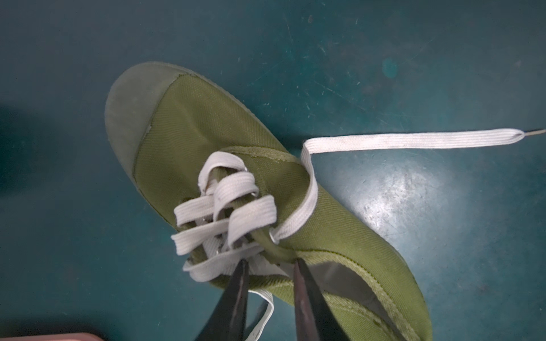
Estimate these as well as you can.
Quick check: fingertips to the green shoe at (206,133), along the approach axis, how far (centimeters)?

7.0cm.

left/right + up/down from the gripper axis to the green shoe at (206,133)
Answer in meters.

0.046m left; 0.045m up.

